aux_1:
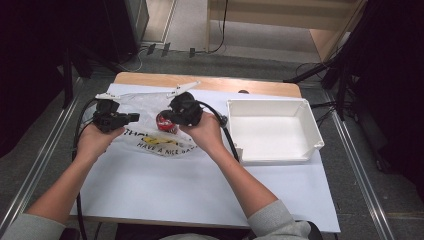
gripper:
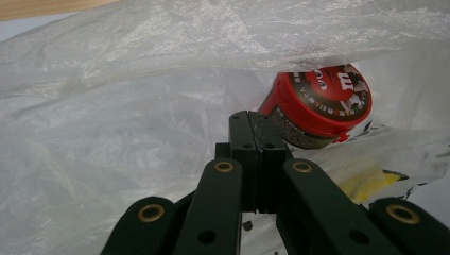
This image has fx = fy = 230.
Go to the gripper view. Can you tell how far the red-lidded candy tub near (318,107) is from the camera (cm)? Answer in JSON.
{"estimate_cm": 14.0}

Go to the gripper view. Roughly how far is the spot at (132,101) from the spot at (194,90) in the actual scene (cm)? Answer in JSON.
{"estimate_cm": 5.4}

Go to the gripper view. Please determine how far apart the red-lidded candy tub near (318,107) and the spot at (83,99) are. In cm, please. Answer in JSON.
{"estimate_cm": 18.5}

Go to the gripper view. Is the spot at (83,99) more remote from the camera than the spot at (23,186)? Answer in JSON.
{"estimate": true}

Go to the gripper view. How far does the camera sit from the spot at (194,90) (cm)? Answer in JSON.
{"estimate_cm": 21.6}

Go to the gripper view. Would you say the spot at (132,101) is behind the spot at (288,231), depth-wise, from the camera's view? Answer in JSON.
{"estimate": true}

